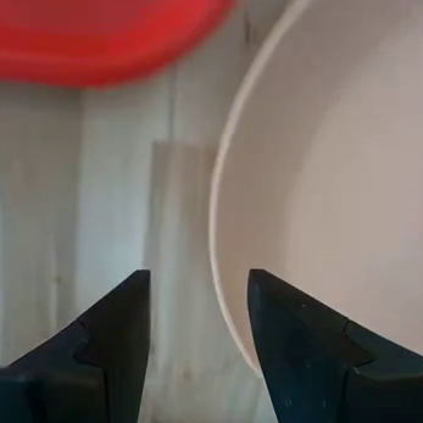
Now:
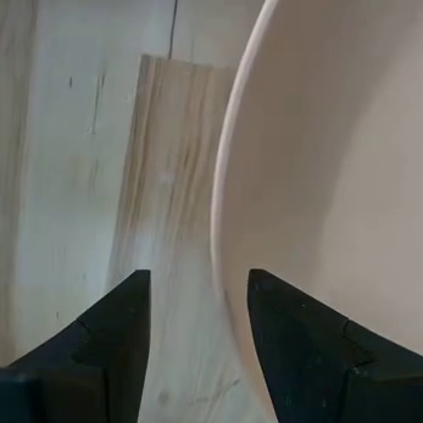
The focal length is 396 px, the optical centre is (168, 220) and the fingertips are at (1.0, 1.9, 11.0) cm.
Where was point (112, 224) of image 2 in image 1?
[141, 253]
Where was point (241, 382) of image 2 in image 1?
[244, 357]
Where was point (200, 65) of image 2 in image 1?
[191, 145]
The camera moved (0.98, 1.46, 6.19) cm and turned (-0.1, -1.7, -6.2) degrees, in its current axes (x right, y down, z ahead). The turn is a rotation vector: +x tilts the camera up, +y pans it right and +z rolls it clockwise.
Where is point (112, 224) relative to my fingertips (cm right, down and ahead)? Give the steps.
Same point in image 1: (141, 253)
Lens distortion: small
With the camera's turn undone = (141, 253) rotated by (0.1, 1.7, 6.2) degrees = (149, 250)
Disparity in x = 149 - 112 = 37 px
Pixels from centre = 149 - 168 = -19 px
Depth = (focal length * move right - pixels from centre * move ahead) / disparity = (396 * 0.98 - (-19) * 6.19) / 37 = (388.08 - (-117.61)) / 37 = 505.69 / 37 = 13.7 cm
Right of the camera = (x - centre x) * depth / focal length = (112 - 168) * 13.7 / 396 = -1.9 cm
Down from the camera = (y - centre y) * depth / focal length = (224 - 220) * 13.7 / 396 = 0.1 cm
Offset = (right, down, depth) - fingertips = (-1.9, 0.1, 13.7) - (1.0, 1.9, 11.0) = (-2.9, -1.8, 2.7) cm
Would the fingertips close on that exact spot? no
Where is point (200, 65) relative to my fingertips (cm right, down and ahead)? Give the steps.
Same point in image 1: (191, 145)
Lens distortion: small
With the camera's turn undone = (191, 145) rotated by (0.1, 1.7, 6.2) degrees = (211, 148)
Disparity in y = 148 - 65 = 83 px
Pixels from centre = 148 - 220 = -72 px
Depth = (focal length * move down - pixels from centre * move ahead) / disparity = (396 * 1.46 - (-72) * 6.19) / 83 = (578.16 - (-445.68)) / 83 = 1023.84 / 83 = 12.3 cm
Right of the camera = (x - centre x) * depth / focal length = (200 - 168) * 12.3 / 396 = 1.0 cm
Down from the camera = (y - centre y) * depth / focal length = (65 - 220) * 12.3 / 396 = -4.8 cm
Offset = (right, down, depth) - fingertips = (1.0, -4.8, 12.3) - (1.0, 1.9, 11.0) = (0.0, -6.7, 1.3) cm
Would the fingertips close on that exact spot? no
